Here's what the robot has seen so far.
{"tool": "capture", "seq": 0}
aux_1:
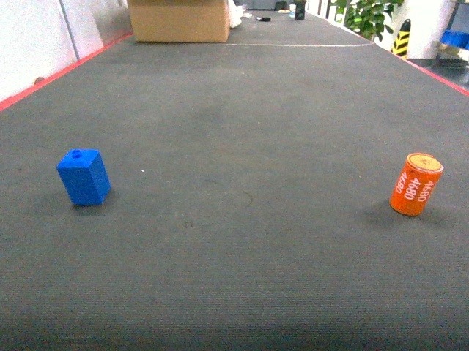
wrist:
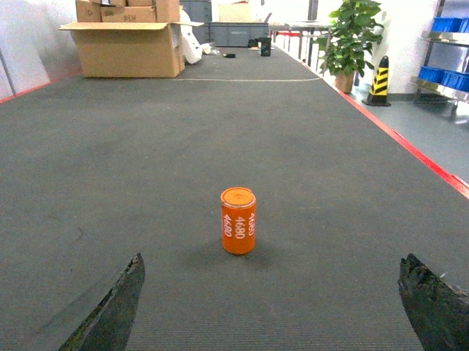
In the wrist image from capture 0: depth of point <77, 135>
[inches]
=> 31.8
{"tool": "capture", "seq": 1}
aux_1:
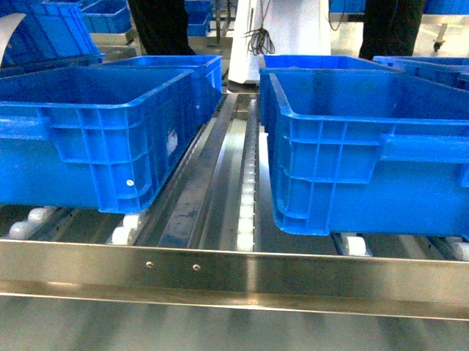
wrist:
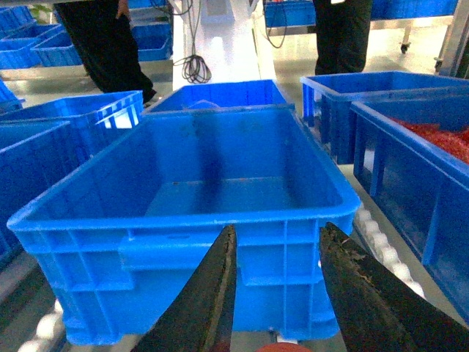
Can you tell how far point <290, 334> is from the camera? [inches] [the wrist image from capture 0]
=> 11.9
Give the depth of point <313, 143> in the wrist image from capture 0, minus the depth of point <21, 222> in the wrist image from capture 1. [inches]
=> 19.2
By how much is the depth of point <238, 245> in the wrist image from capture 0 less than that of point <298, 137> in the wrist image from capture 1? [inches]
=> 4.3
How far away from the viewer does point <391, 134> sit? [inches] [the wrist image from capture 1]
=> 17.5
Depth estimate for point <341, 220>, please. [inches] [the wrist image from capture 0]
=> 18.3
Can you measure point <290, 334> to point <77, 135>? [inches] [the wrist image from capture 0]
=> 28.9
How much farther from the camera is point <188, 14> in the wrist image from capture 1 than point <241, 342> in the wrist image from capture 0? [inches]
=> 41.4
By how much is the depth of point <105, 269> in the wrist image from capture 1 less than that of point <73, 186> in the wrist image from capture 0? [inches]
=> 11.6
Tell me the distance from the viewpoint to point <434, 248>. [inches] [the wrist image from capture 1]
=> 14.7
